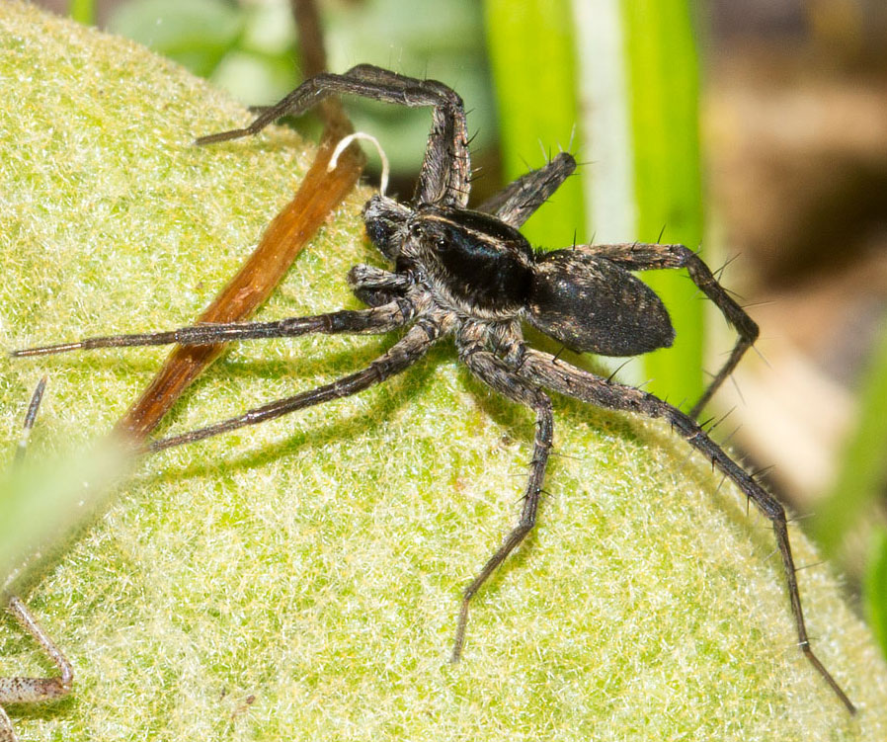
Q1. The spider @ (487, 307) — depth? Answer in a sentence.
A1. The spider @ (487, 307) lies at roughly 36 millimetres from the camera.

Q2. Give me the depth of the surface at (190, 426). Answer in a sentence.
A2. From where the picture was taken, the surface at (190, 426) is about 28 millimetres away.

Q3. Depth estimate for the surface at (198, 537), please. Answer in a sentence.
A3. The z-distance from the camera to the surface at (198, 537) is 27 millimetres.

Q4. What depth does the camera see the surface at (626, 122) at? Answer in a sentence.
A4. The surface at (626, 122) appears at a camera distance of 40 millimetres.

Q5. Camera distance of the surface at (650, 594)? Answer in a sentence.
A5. The distance from the camera to the surface at (650, 594) comes out to 28 millimetres.

